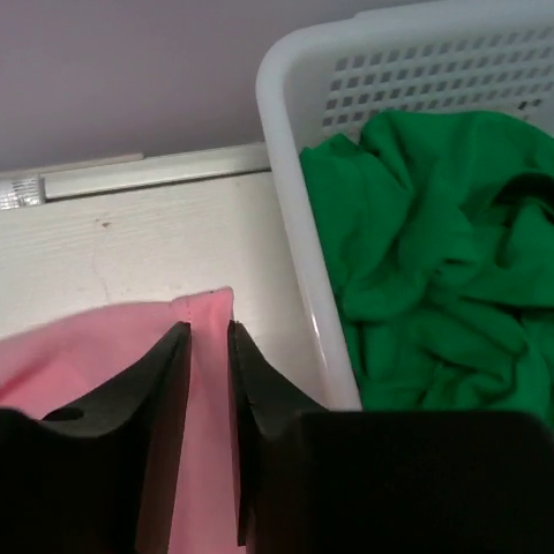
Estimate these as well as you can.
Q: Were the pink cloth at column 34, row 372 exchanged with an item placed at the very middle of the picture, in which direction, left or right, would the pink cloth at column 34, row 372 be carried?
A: Right
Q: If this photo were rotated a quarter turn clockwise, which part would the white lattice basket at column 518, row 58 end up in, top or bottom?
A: Bottom
